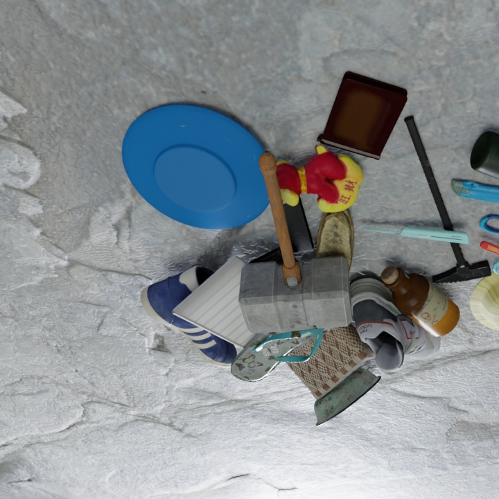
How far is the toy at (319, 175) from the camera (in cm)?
89.1
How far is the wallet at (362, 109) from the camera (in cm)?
84.4
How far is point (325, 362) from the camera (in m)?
1.14
